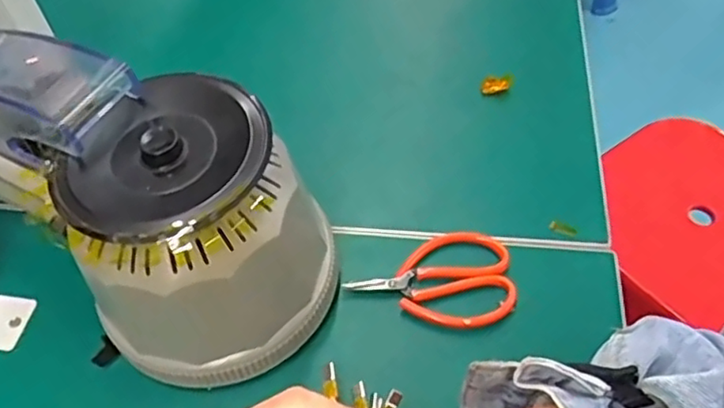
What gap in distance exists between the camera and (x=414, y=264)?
0.441 metres

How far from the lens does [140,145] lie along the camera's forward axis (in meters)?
0.337

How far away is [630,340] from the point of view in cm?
35.0

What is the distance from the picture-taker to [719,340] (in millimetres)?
338

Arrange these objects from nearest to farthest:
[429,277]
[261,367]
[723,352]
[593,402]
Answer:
[593,402] < [723,352] < [261,367] < [429,277]

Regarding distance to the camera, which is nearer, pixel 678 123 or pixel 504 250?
pixel 504 250

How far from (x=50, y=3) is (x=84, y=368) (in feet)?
1.520

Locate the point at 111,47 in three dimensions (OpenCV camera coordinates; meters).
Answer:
(-0.272, -0.170, 0.686)

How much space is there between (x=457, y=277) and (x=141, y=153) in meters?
0.223

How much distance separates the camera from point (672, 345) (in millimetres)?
337

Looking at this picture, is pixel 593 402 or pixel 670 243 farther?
pixel 670 243

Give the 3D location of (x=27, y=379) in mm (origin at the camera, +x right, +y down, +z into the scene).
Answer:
(-224, 118, 421)

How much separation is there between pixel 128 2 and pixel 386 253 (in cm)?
44.7

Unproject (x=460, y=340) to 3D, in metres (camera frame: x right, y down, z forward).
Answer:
(0.066, 0.092, 0.425)

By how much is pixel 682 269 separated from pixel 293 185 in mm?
690

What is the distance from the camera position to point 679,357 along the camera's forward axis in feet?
1.090

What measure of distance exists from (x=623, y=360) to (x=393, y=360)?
0.501ft

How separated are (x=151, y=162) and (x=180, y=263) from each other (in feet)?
0.188

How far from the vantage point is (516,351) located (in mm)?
416

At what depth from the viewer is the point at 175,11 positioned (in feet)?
2.338

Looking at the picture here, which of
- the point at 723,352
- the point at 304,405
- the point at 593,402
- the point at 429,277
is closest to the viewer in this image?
the point at 304,405

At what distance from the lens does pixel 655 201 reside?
81.3 cm

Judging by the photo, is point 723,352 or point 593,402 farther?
point 723,352
